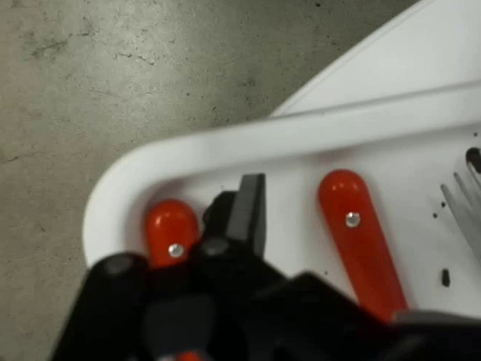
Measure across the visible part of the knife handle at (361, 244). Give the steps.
Real size ≈ 1.6 cm
Edge pixels: (339, 253), (384, 237)
Apparent size = √((384 - 339)² + (253 - 237)²) = 48 px
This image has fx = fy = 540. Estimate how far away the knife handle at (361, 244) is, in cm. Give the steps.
Depth = focal length × real size / apparent size = 540 × 1.6 / 48 = 18.0 cm
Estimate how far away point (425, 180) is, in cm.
19.0
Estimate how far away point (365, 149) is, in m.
0.184
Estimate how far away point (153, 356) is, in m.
0.108
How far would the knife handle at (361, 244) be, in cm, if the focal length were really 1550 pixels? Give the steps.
Depth = focal length × real size / apparent size = 1550 × 1.6 / 48 = 51.7 cm
